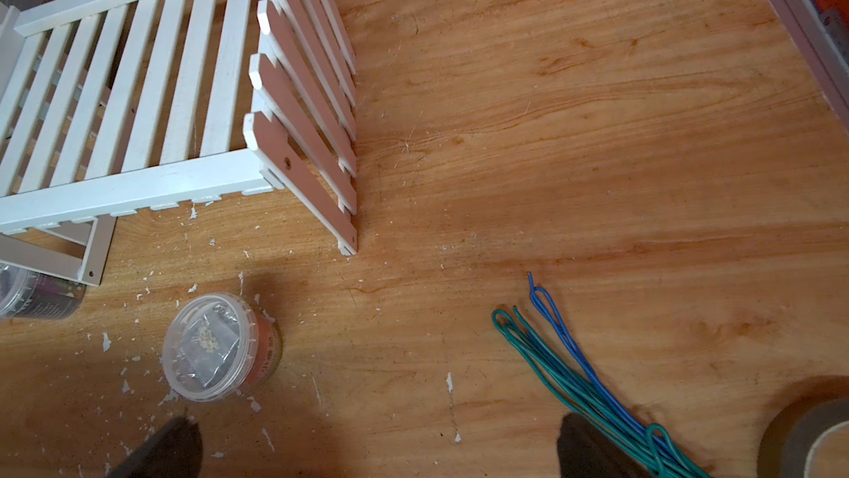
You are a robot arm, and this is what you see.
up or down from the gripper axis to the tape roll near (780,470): down
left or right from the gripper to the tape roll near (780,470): right
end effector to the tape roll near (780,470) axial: 6.2 centimeters
